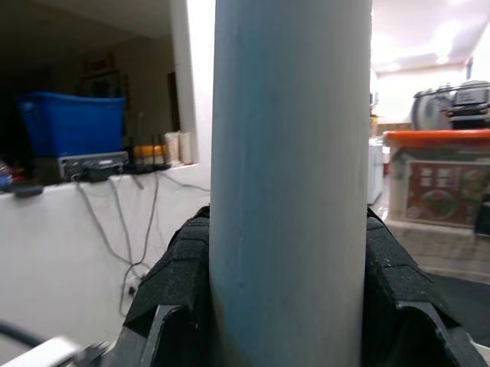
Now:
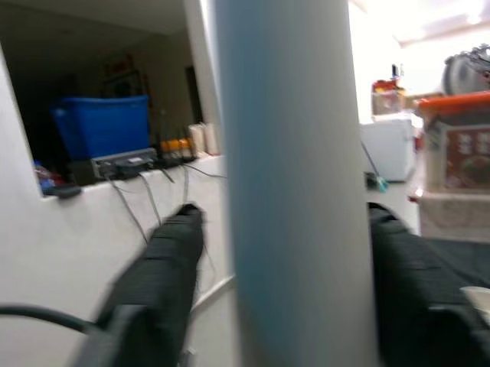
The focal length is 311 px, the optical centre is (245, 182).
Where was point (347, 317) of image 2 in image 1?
moved
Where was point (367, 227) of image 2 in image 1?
on the gripper
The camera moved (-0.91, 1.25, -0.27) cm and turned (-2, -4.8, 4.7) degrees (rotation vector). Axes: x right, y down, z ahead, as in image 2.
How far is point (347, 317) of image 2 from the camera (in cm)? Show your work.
In image 1: it moved, so can't triangulate
Estimated depth ≈ 6.8 cm
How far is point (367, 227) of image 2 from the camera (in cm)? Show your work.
In image 1: it moves with the camera, so can't triangulate
Estimated depth ≈ 7.3 cm
